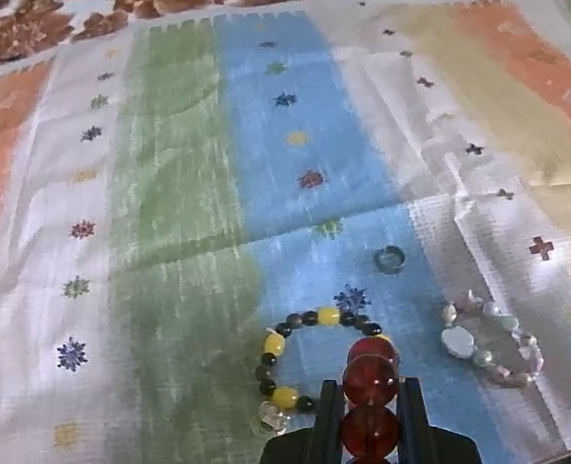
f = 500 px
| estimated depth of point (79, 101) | 49.6 cm |
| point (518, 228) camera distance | 33.4 cm |
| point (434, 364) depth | 27.6 cm |
